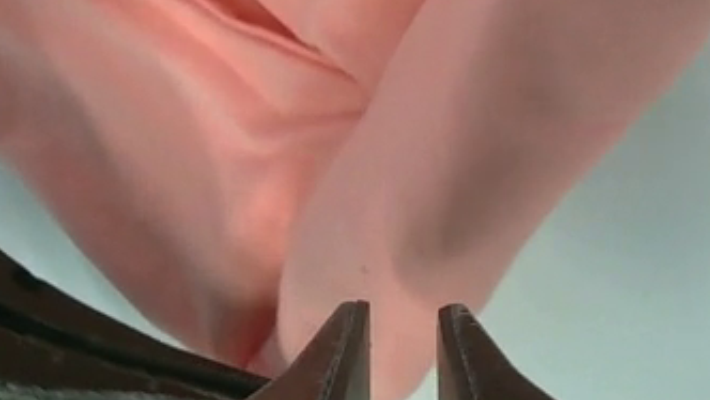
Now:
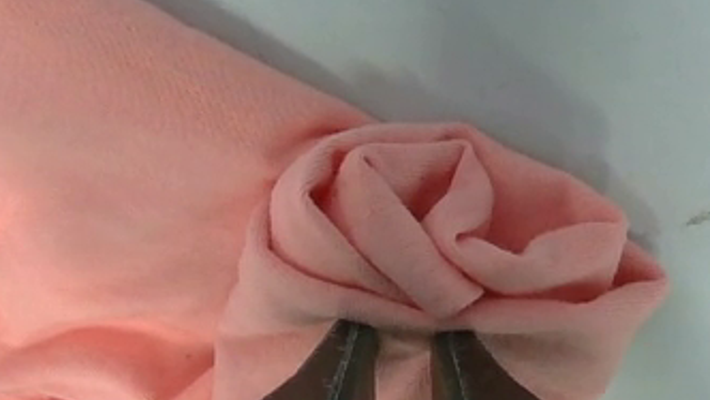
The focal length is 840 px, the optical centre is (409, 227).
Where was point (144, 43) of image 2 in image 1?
out of view
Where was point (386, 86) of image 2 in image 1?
out of view
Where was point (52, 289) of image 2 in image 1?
out of view
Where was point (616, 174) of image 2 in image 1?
out of view
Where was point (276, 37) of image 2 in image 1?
out of view
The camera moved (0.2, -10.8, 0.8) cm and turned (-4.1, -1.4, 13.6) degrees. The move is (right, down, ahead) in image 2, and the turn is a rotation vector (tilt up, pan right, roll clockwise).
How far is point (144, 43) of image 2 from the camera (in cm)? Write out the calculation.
Match in image 1: out of view, so can't triangulate
Depth ≈ 14.5 cm
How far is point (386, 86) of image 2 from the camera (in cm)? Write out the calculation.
Match in image 1: out of view, so can't triangulate
Depth ≈ 14.0 cm
